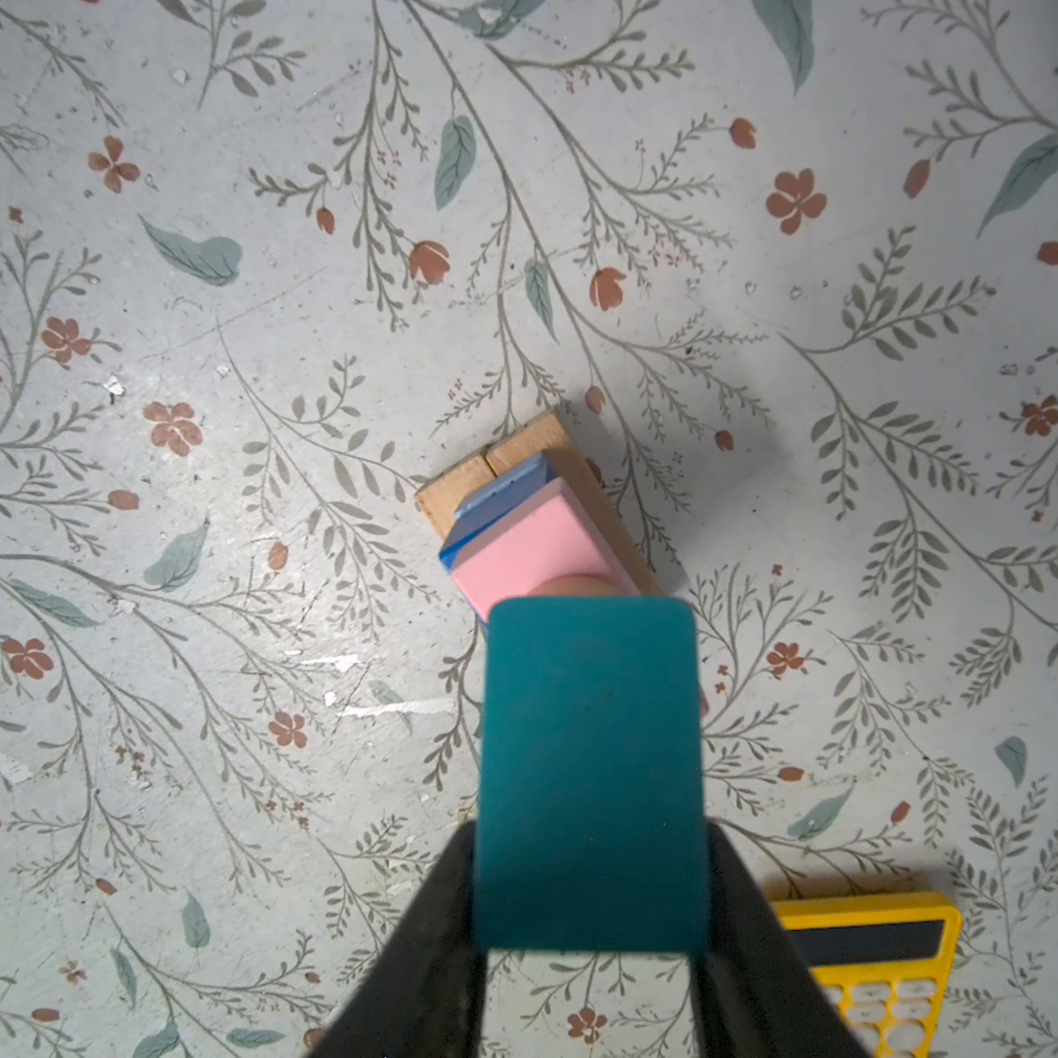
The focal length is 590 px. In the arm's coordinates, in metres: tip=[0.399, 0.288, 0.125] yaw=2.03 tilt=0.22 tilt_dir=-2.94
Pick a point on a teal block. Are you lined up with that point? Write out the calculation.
Teal block: at (592, 770)
Going straight down, the gripper lands at: (566, 584)
Offset right in the picture: about 0.000 m
Offset up in the picture: about 0.023 m (measured parallel to the ground, though from here the point appears below the landing spot)
Picture right, in the arm's axes = (cos(yaw), sin(yaw)) = (cos(2.03), sin(2.03)) = (-0.443, 0.896)
Picture up, in the arm's axes = (-sin(yaw), cos(yaw)) = (-0.896, -0.443)
Move = offset right * picture right + offset up * picture up = 0.000 * (-0.443, 0.896) + 0.023 * (-0.896, -0.443) = (-0.021, -0.010) m
Target = tip + move = (0.399, 0.288) + (-0.021, -0.010) = (0.378, 0.278) m
Length of the move = sqrt((-0.021)^2 + (-0.010)^2) = 0.023 m
Lined up (within 0.02 m)? 0.023 >= 0.02, so no
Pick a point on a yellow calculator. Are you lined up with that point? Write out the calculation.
Yellow calculator: at (874, 962)
Going straight down, the gripper lands at: (566, 584)
Offset right in the picture: about 0.122 m
Offset up in the picture: about -0.148 m
Picture right, in the arm's axes = (cos(yaw), sin(yaw)) = (cos(2.03), sin(2.03)) = (-0.443, 0.896)
Picture up, in the arm's axes = (-sin(yaw), cos(yaw)) = (-0.896, -0.443)
Move = offset right * picture right + offset up * picture up = 0.122 * (-0.443, 0.896) + (-0.148) * (-0.896, -0.443) = (0.079, 0.175) m
Target = tip + move = (0.399, 0.288) + (0.079, 0.175) = (0.478, 0.463) m
Length of the move = sqrt(0.079^2 + 0.175^2) = 0.192 m
Lined up (within 0.02 m)? 0.192 >= 0.02, so no
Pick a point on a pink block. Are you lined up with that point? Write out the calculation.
Pink block: at (536, 549)
Going straight down, the gripper lands at: (566, 584)
Offset right in the picture: about -0.008 m
Offset up in the picture: about 0.036 m
Picture right, in the arm's axes = (cos(yaw), sin(yaw)) = (cos(2.03), sin(2.03)) = (-0.443, 0.896)
Picture up, in the arm's axes = (-sin(yaw), cos(yaw)) = (-0.896, -0.443)
Move = offset right * picture right + offset up * picture up = -0.008 * (-0.443, 0.896) + 0.036 * (-0.896, -0.443) = (-0.029, -0.023) m
Target = tip + move = (0.399, 0.288) + (-0.029, -0.023) = (0.370, 0.265) m
Length of the move = sqrt((-0.029)^2 + (-0.023)^2) = 0.037 m
Lined up (within 0.02 m)? 0.037 >= 0.02, so no
